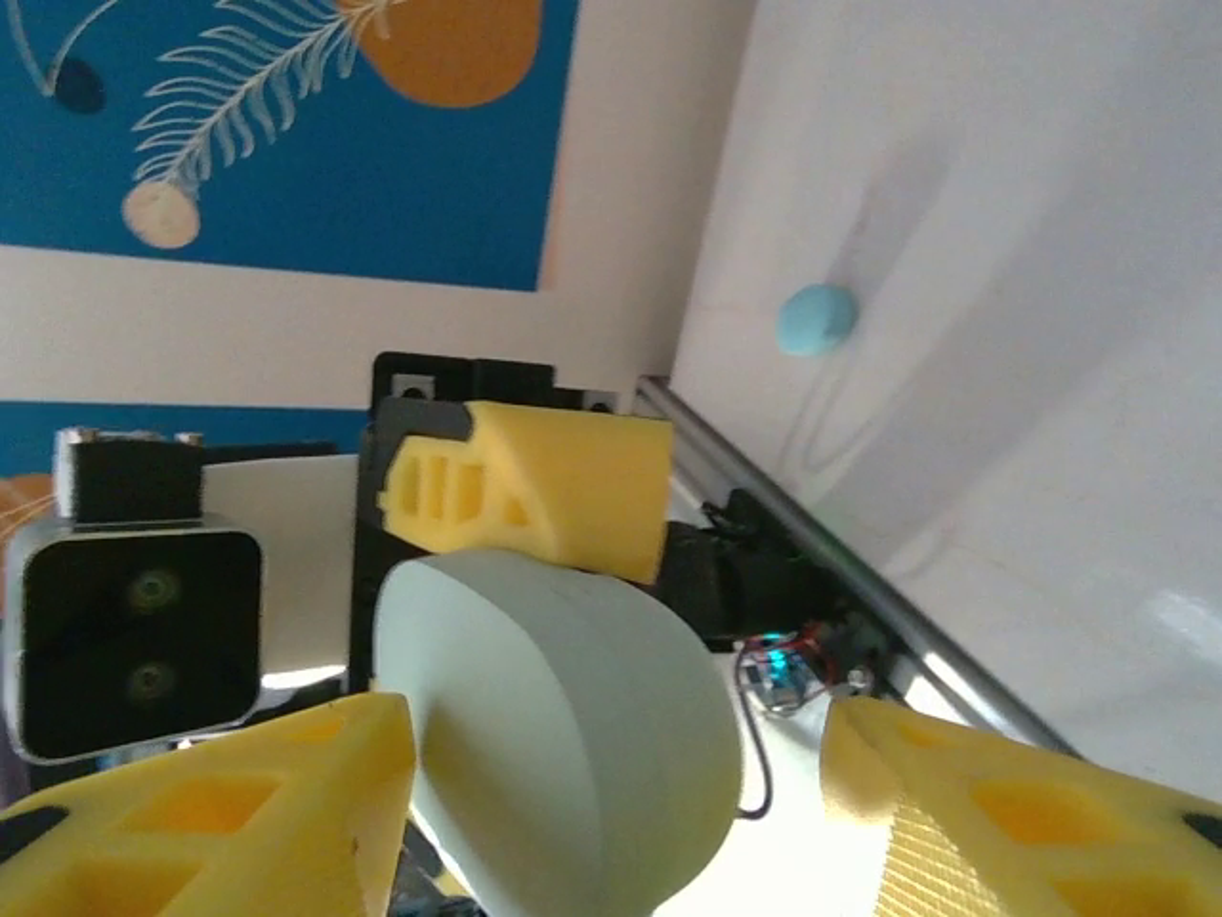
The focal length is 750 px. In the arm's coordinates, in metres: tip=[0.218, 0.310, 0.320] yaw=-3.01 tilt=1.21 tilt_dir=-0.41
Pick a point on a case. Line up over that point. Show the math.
Case: pixel (564, 715)
Where the gripper would land: (618, 726)
Offset right in the picture ≈ 0.014 m (measured in the arm's xy plane; from this camera angle, the point appears left of the landing spot)
Offset up in the picture ≈ 0.007 m
Picture right, in the arm's axes = (cos(yaw), sin(yaw)) = (cos(-3.01), sin(-3.01)) = (-0.991, -0.131)
Picture up, in the arm's axes = (-sin(yaw), cos(yaw)) = (0.131, -0.991)
Move = offset right × picture right + offset up × picture up = 0.014 × (-0.991, -0.131) + 0.007 × (0.131, -0.991) = (-0.013, -0.009) m
New position = tip + move = (0.218, 0.310) + (-0.013, -0.009) = (0.205, 0.301) m
Distance to move = √((-0.013)² + (-0.009)²) = 0.016 m
Lined up already (within 0.02 m)? 0.016 < 0.02, so yes
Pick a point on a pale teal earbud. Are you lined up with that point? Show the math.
Pale teal earbud: pixel (820, 318)
Where the gripper would land: (618, 726)
Offset right in the picture ≈ -0.303 m (measured in the arm's xy plane; from this camera angle, the point appears right of the landing spot)
Offset up in the picture ≈ 0.142 m
Picture right, in the arm's axes = (cos(yaw), sin(yaw)) = (cos(-3.01), sin(-3.01)) = (-0.991, -0.131)
Picture up, in the arm's axes = (-sin(yaw), cos(yaw)) = (0.131, -0.991)
Move = offset right × picture right + offset up × picture up = -0.303 × (-0.991, -0.131) + 0.142 × (0.131, -0.991) = (0.319, -0.101) m
New position = tip + move = (0.218, 0.310) + (0.319, -0.101) = (0.537, 0.209) m
Distance to move = √(0.319² + (-0.101)²) = 0.335 m
Lined up (within 0.02 m)? 0.335 ≥ 0.02, so no
